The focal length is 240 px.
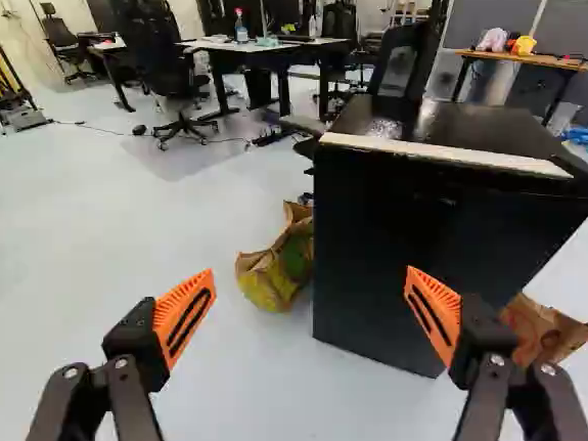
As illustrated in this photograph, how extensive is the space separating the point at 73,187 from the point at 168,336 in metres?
2.483

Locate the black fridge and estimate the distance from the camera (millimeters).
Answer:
[411,247], 498 millimeters

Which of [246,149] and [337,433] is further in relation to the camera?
[246,149]

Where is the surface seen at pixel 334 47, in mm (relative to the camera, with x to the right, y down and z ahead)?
(346, -1444, 2014)

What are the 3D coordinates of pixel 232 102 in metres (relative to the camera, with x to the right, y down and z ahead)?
(-0.888, -1.718, 3.637)

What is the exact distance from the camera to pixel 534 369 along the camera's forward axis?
0.095 m

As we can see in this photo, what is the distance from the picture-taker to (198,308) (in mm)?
163

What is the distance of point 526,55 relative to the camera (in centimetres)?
193.5

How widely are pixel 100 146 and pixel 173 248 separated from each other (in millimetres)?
1974

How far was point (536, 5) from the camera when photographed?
1.854 m

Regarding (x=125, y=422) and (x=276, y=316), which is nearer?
(x=125, y=422)

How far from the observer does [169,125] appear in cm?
260.2

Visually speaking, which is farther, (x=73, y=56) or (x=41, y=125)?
(x=73, y=56)

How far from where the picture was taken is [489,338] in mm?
101

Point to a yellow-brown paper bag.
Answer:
(279, 268)

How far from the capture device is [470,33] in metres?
2.223

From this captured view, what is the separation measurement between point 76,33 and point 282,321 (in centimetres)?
618.7

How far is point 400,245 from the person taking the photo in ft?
1.662

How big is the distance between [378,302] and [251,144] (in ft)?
7.012
